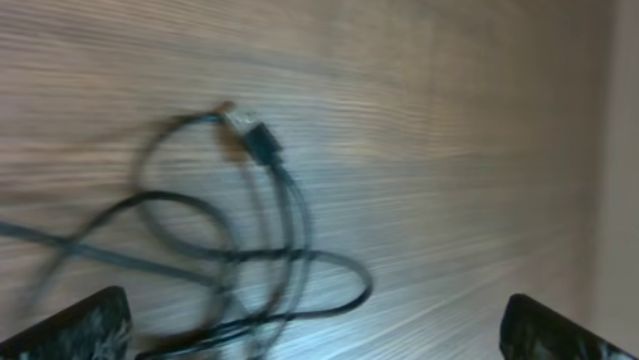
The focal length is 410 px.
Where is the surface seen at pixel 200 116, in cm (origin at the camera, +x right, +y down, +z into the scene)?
(-5.3, -2.8, 18.0)

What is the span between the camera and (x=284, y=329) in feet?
0.750

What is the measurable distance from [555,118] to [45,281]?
50.3cm

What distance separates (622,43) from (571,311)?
15.40 inches

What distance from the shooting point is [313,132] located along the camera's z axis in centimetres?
22.5

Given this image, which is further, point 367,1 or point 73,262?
point 367,1

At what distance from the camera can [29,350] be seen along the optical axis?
0.065 m

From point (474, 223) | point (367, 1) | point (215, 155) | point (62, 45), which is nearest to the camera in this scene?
point (62, 45)

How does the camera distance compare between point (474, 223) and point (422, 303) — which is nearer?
point (422, 303)

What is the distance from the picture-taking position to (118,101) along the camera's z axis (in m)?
0.157

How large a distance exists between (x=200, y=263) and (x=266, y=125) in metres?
0.073

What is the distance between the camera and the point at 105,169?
157 mm

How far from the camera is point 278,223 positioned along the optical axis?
21.7 cm

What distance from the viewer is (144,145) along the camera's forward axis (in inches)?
6.52

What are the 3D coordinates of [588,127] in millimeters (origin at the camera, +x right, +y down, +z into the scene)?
(370, -72, 554)

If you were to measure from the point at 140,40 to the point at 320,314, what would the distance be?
17.5 cm

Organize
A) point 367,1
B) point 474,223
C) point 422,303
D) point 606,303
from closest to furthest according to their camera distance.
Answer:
point 367,1
point 422,303
point 474,223
point 606,303

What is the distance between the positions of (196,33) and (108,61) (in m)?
0.039

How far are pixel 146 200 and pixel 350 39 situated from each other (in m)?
0.143

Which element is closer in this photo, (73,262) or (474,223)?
(73,262)

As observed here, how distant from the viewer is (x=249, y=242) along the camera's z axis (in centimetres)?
20.6

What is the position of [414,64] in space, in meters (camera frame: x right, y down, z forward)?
(0.065, -0.079, 0.279)

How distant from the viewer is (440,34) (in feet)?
0.968
